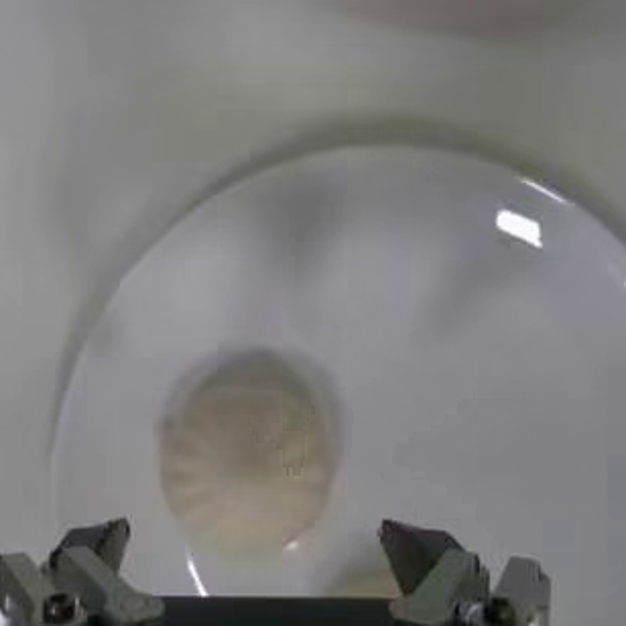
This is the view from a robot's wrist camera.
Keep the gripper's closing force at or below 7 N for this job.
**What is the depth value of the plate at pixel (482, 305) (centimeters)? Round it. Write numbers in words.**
Thirty-two centimetres.

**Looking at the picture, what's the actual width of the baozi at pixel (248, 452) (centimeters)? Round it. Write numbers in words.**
Eight centimetres.

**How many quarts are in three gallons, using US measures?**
12 quarts

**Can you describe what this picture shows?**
A blurry view past two dark gripper jaws shows a round, tan, bun-like object with pleat-like lines on a shiny white plate, with part of another tan object at the bottom edge.

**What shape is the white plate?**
Round

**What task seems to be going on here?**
Probably handling food-like items on a plate

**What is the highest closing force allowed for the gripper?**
The highest closing force allowed is 7 N.

